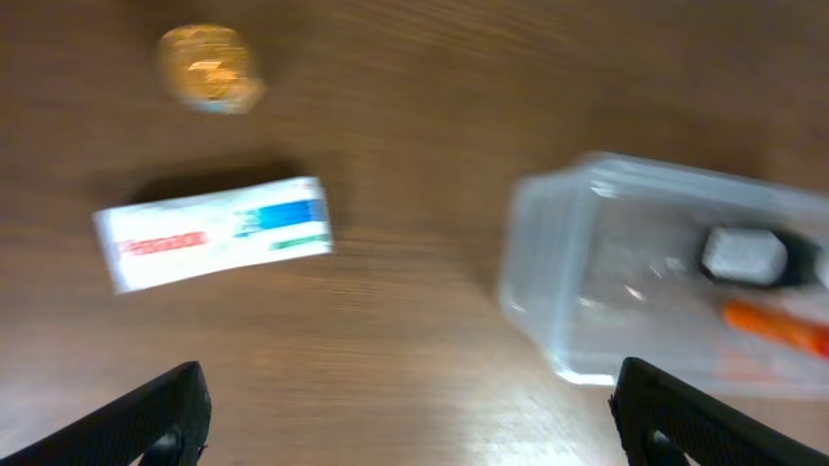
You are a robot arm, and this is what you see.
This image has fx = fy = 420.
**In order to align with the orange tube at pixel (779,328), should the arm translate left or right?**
right

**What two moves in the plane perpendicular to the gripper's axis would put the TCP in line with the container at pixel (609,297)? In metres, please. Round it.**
right 0.17 metres and down 0.14 metres

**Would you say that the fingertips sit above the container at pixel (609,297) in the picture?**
no

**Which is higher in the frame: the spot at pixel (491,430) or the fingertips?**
the fingertips

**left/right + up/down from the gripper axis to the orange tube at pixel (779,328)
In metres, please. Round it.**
right 0.31 metres and down 0.16 metres

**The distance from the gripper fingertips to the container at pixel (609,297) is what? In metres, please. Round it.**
around 0.32 metres

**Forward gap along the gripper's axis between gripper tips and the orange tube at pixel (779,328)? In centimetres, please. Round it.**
around 21 centimetres

